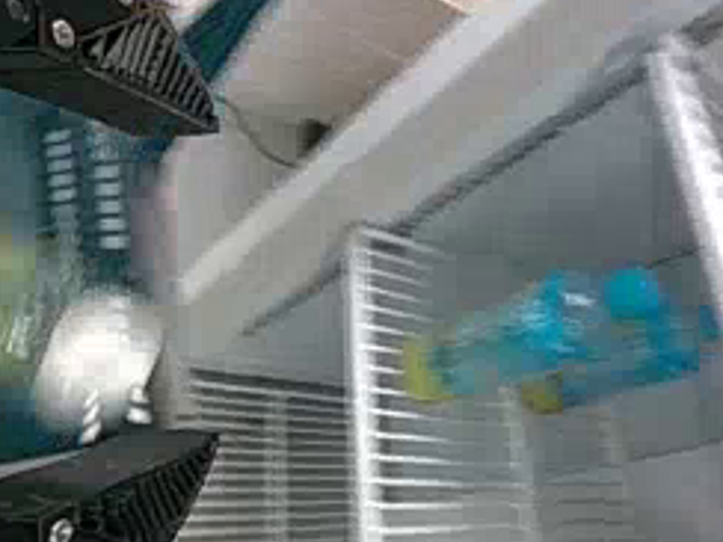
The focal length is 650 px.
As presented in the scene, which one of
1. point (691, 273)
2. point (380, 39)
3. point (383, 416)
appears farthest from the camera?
point (380, 39)

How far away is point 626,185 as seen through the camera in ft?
1.659

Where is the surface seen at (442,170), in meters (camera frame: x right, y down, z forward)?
(0.062, -0.075, 0.480)

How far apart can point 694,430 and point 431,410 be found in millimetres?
294

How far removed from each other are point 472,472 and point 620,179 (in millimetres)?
273

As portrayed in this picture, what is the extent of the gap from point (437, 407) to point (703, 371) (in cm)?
29.3

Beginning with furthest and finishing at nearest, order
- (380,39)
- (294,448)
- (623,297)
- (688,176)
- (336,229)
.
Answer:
1. (380,39)
2. (294,448)
3. (336,229)
4. (623,297)
5. (688,176)

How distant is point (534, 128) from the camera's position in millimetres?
436

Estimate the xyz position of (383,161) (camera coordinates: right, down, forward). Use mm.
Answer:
(18, -79, 468)

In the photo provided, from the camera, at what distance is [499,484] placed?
0.541m

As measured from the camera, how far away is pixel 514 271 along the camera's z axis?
2.111ft

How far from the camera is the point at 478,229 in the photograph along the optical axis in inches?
22.35

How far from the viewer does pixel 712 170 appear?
0.297 metres

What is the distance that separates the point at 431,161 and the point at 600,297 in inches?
6.28

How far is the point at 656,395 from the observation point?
650mm

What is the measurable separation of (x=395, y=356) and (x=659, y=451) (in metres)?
0.325

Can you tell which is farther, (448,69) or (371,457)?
(371,457)

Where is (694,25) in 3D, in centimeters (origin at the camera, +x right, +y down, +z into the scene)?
(19.3, -14.2, 35.1)

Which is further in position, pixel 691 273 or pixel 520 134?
pixel 691 273

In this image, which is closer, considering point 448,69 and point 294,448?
point 448,69

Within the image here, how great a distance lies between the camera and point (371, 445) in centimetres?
47.2

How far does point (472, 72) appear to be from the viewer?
1.268ft

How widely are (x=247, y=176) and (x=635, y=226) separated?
1.075 meters
